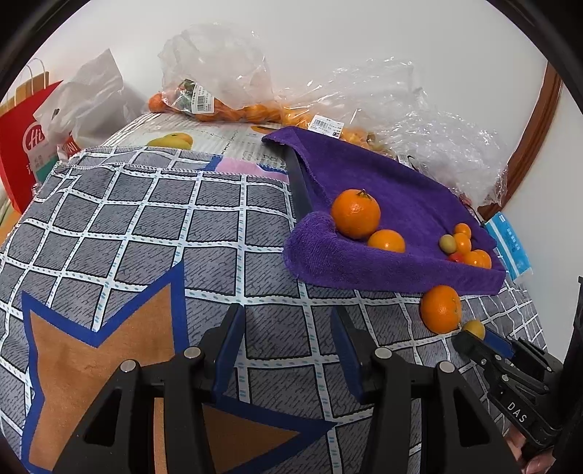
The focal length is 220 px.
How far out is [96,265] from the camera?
10.5 centimetres

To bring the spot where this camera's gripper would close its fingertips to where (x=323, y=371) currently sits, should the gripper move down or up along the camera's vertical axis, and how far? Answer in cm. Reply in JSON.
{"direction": "down", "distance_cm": 3.1}

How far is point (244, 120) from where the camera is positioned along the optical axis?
31.6 cm

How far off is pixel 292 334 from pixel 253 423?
56mm

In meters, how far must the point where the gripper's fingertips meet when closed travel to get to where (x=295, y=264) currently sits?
0.03

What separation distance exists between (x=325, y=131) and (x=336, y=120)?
0.107 feet

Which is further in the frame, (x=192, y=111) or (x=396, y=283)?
(x=192, y=111)

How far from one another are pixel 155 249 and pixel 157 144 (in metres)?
0.16

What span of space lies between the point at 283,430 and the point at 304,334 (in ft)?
0.19

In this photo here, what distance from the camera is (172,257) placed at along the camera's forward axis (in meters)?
0.13

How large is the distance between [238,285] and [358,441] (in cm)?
11.6

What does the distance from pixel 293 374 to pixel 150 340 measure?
0.08 m

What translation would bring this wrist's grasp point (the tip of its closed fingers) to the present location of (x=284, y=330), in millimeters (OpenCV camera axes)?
(-2, 8, -8)

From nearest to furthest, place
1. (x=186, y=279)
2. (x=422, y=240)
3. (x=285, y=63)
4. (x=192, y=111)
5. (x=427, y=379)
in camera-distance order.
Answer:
(x=427, y=379)
(x=186, y=279)
(x=422, y=240)
(x=192, y=111)
(x=285, y=63)

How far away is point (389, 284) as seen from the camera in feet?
0.51

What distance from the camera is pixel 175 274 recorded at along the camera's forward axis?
122 millimetres

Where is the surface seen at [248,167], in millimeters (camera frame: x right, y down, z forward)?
(-42, -91, 221)

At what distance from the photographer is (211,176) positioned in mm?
192

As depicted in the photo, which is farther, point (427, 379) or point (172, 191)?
point (172, 191)

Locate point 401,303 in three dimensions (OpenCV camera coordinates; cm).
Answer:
(9.2, 4.1, 16.3)

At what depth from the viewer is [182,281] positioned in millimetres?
121

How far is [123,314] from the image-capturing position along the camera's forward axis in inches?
3.73

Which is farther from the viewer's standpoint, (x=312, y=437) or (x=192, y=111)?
(x=192, y=111)

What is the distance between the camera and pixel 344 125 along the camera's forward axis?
0.34 meters

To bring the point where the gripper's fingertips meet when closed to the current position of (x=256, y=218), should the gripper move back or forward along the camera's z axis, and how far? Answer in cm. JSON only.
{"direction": "forward", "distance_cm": 4.0}

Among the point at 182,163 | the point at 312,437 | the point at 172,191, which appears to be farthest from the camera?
the point at 182,163

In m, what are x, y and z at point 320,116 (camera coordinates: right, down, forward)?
(0.057, -0.238, 0.334)
